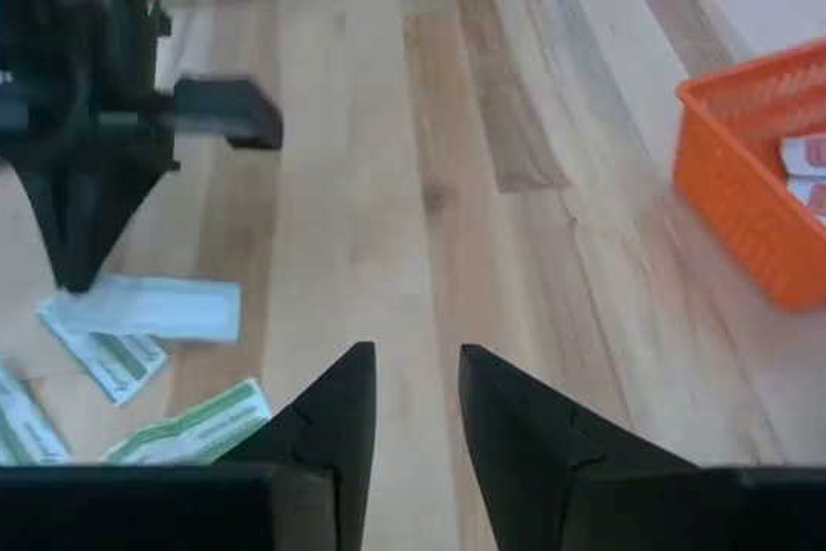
20 cm forward along the gripper axis — would that still leave it short of the green strip at column 202, row 412? Return a boolean.
=> False
Would the gripper have to move left or right to meet the green strip at column 202, row 412?
=> Left
